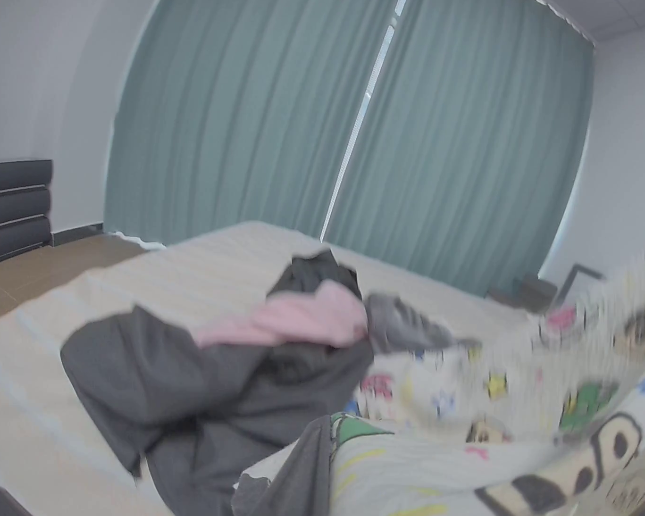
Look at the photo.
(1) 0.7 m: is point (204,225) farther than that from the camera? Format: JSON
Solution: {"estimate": true}
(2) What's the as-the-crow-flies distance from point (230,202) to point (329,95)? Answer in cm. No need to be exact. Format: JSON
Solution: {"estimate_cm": 87}
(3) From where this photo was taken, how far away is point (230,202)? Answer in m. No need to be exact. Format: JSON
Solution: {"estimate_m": 1.49}
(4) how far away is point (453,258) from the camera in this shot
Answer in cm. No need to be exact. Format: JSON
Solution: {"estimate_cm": 150}
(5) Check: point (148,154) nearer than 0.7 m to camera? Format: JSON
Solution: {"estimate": false}
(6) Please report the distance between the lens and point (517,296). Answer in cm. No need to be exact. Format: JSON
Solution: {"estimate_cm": 151}
